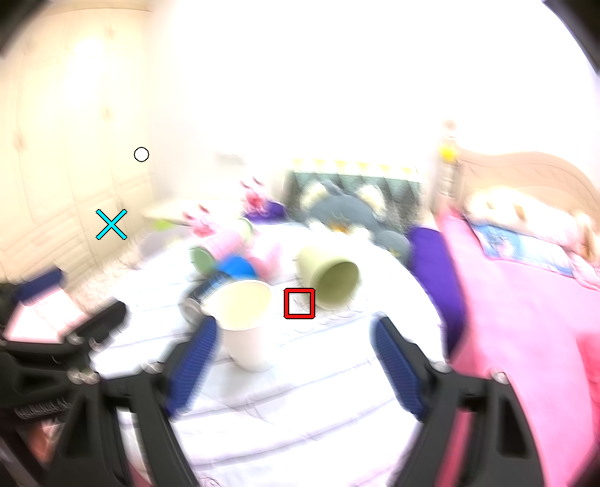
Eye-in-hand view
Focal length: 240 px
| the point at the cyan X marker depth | 4.9 feet |
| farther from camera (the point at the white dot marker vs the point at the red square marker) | the point at the white dot marker |
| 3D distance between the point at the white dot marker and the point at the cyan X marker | 2.2 feet |
